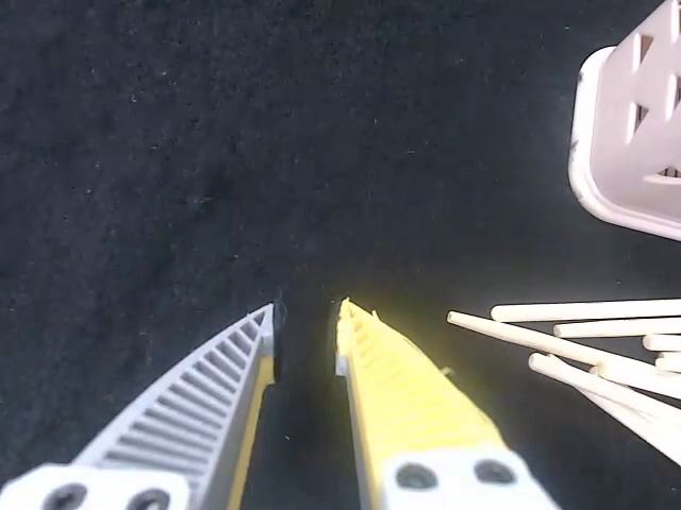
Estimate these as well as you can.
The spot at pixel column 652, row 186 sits 0.15 metres from the camera.
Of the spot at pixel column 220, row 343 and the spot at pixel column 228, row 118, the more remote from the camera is the spot at pixel column 228, row 118.
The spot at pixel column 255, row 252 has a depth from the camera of 0.16 metres.
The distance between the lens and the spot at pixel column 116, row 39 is 0.17 metres.
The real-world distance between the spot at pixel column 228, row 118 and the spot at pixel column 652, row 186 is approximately 0.14 metres.
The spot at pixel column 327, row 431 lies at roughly 0.15 metres from the camera.
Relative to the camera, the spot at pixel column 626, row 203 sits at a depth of 0.16 metres.
